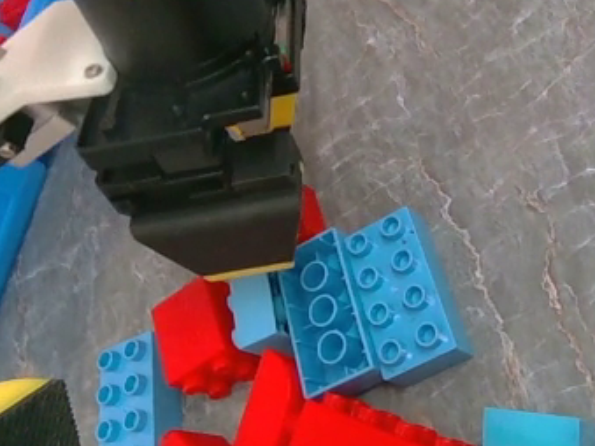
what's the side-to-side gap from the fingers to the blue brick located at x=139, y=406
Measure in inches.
I'd say 4.7 inches to the left.
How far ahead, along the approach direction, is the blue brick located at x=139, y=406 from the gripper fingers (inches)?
6.2 inches.
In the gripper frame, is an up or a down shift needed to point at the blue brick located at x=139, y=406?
Go down.
